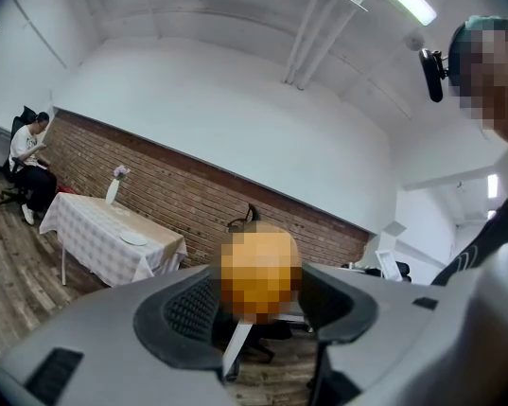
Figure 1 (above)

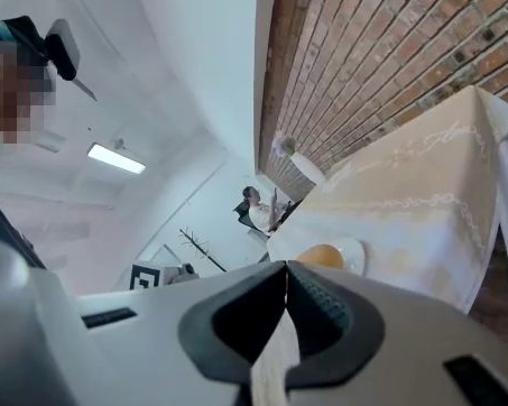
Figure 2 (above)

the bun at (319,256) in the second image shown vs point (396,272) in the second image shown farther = bun at (319,256) in the second image shown
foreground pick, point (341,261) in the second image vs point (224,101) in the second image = point (341,261) in the second image
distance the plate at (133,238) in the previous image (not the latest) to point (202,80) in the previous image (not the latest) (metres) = 1.75
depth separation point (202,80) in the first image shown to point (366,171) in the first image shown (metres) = 0.28
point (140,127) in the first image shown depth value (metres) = 1.15
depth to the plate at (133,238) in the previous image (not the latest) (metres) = 0.65
